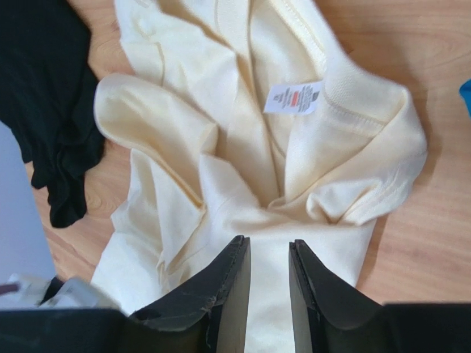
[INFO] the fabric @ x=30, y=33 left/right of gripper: left
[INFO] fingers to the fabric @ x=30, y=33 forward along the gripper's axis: 31 cm
